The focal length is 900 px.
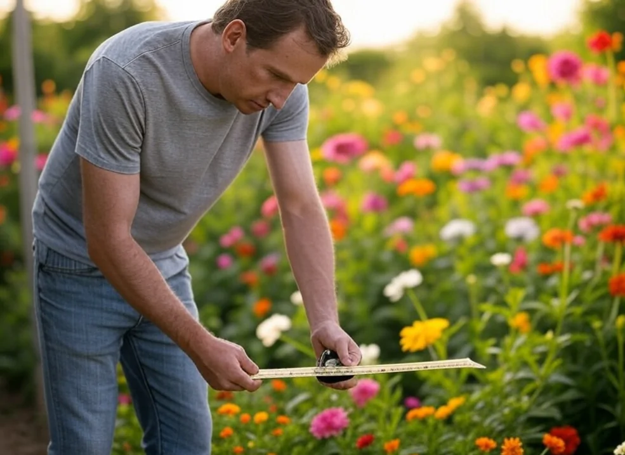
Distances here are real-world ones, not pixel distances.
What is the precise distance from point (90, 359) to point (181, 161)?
1.76 feet

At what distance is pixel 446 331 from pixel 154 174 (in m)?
1.34

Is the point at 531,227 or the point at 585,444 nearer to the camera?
the point at 585,444

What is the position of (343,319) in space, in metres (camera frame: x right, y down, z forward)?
(0.14, 0.41, 4.03)

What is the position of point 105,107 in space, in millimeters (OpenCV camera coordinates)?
(-424, -247, 1854)

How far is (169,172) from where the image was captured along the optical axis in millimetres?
2051

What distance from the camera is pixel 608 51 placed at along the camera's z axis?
438 cm

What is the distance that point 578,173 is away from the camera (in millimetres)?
4293

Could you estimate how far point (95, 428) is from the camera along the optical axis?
216 cm

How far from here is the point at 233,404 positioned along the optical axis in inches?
111

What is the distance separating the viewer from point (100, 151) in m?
1.85

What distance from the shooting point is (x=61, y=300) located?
7.13 feet

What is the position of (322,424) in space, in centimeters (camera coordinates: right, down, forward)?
(3, 56, 258)

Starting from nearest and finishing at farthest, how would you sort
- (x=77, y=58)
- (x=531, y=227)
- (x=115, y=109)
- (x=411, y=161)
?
1. (x=115, y=109)
2. (x=531, y=227)
3. (x=411, y=161)
4. (x=77, y=58)

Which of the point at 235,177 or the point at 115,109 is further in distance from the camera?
the point at 235,177

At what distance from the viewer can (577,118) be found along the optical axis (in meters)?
4.88

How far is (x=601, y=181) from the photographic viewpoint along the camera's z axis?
4.19 m

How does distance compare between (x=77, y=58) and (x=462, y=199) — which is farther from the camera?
(x=77, y=58)

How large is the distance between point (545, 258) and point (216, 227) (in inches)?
73.3

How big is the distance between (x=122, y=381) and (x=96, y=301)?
1179 mm

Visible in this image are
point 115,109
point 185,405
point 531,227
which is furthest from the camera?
point 531,227

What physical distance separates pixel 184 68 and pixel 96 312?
24.9 inches

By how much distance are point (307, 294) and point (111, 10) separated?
8131mm
